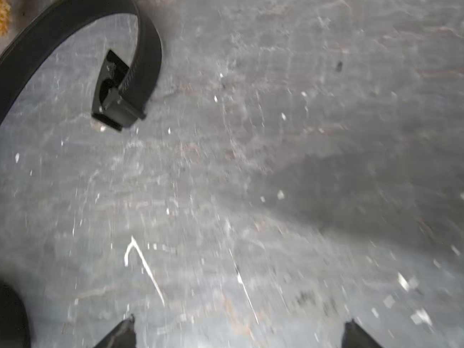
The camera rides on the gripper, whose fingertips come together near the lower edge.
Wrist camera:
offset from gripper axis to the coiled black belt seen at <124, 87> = left: 11.4 centimeters, then up: 7.2 centimeters
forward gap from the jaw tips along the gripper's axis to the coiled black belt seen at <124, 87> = 18.0 centimeters
